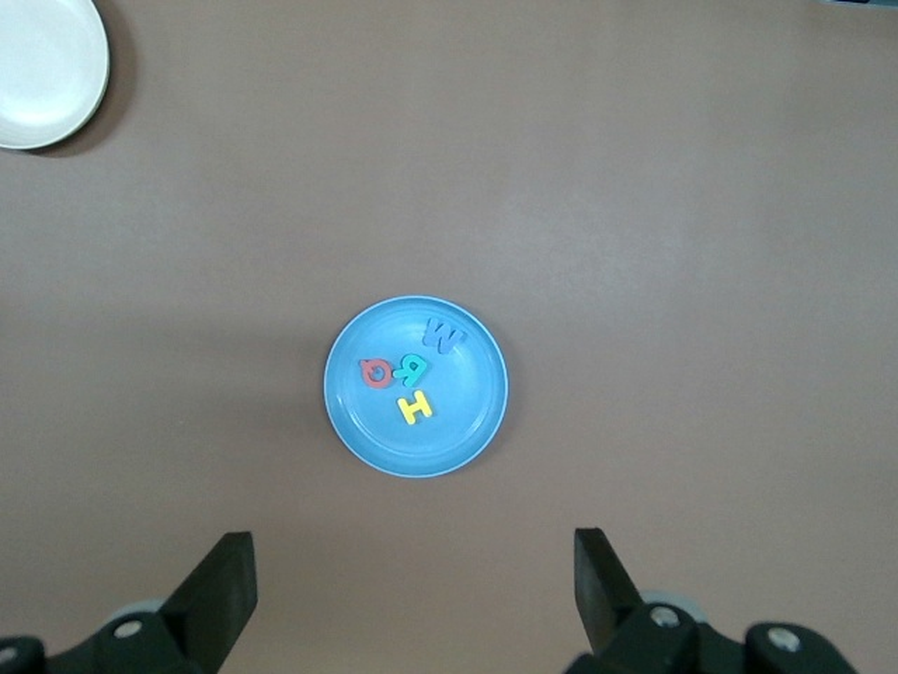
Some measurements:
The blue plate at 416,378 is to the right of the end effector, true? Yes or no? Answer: No.
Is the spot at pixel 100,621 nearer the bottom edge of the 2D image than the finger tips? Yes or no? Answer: Yes.
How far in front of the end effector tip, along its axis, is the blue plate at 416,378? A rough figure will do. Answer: 43 centimetres.
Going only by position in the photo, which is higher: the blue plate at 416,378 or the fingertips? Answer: The blue plate at 416,378.
